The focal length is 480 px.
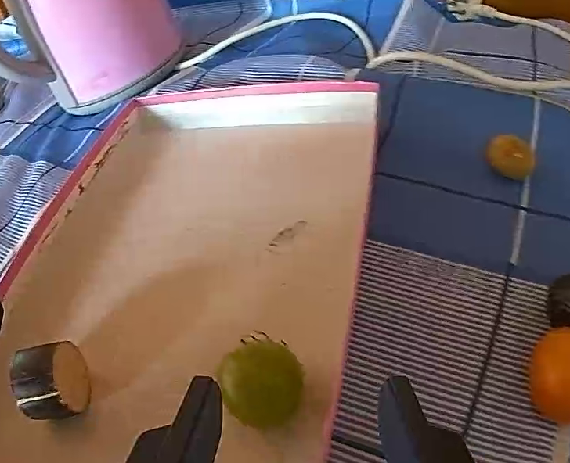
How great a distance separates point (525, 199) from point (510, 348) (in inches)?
3.89

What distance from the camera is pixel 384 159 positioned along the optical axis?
11.37 inches

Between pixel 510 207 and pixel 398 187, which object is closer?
pixel 510 207

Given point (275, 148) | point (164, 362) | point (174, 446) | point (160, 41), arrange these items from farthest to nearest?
point (160, 41)
point (275, 148)
point (164, 362)
point (174, 446)

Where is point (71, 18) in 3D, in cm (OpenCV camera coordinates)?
(-18.5, -18.7, 36.1)

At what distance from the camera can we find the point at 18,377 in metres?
0.180

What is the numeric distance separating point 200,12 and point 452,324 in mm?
484

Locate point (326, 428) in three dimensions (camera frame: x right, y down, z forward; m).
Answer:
(0.014, 0.066, 0.151)

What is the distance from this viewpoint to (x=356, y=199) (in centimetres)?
26.5

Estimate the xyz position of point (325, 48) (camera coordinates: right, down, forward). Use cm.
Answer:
(3.4, -16.2, 40.2)

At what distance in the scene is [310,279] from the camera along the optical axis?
232 mm

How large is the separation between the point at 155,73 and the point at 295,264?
27.8cm

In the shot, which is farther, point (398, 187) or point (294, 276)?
point (398, 187)

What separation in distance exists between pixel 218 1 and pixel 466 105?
0.352 metres

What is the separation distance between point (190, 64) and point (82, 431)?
13.83 inches

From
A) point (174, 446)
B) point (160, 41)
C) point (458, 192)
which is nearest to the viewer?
point (174, 446)

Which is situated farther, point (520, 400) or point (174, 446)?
point (520, 400)

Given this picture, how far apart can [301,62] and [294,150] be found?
95 mm

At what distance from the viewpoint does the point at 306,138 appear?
311mm

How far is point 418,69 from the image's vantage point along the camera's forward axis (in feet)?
1.058

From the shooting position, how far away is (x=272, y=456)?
6.78 inches

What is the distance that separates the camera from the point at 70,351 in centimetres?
19.6

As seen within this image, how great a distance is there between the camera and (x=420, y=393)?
0.182m
